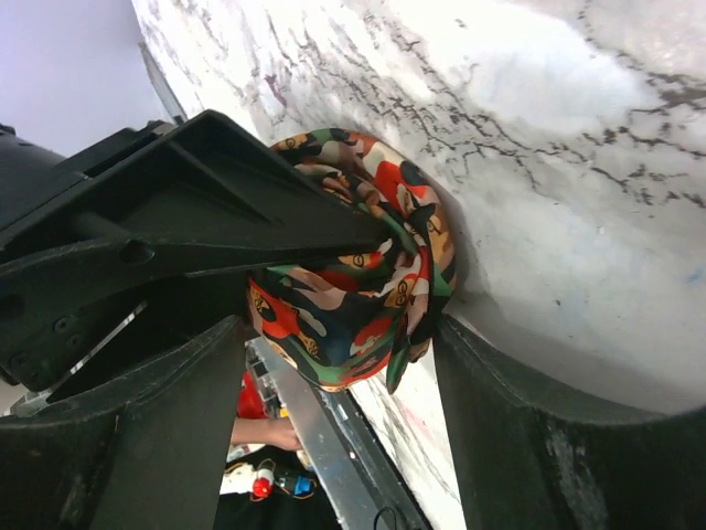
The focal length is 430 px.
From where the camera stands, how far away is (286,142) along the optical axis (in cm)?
17.5

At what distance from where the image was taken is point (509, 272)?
123 millimetres

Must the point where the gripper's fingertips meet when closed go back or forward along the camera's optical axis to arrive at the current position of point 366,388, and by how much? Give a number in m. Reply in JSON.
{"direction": "forward", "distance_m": 0.154}

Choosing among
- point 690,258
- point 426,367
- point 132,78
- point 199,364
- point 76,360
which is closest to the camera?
point 690,258

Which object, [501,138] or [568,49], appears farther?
[501,138]

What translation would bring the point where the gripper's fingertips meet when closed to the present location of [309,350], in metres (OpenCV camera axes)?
(-0.010, 0.010, 0.003)

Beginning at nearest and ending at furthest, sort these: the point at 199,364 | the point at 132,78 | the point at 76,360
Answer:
the point at 199,364 → the point at 76,360 → the point at 132,78

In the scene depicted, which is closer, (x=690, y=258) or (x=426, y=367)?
(x=690, y=258)

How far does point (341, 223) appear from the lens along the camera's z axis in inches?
5.92

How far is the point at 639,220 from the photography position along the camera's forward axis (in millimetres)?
84

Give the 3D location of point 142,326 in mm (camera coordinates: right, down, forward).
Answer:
(-84, 23, 170)

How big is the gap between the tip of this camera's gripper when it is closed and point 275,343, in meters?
0.031

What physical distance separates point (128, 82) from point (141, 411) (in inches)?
32.90

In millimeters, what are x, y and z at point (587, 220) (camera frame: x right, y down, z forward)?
(50, -10, 94)

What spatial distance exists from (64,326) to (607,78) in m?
0.167

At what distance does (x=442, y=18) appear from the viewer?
0.353 feet

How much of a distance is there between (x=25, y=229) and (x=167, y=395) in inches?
2.74

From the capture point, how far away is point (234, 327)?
0.133 metres

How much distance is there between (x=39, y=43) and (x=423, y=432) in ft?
2.560

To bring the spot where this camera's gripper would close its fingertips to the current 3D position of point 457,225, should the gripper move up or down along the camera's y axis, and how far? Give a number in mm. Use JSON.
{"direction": "up", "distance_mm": 33}

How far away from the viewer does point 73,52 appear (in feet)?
2.210

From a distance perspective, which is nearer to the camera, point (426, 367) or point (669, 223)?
point (669, 223)

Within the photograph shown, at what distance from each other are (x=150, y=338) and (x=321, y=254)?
0.078 metres

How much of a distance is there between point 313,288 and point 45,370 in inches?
3.73

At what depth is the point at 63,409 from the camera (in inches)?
2.96

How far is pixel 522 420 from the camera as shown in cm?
6.8

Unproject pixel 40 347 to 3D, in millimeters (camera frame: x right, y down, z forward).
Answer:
(-102, 26, 139)
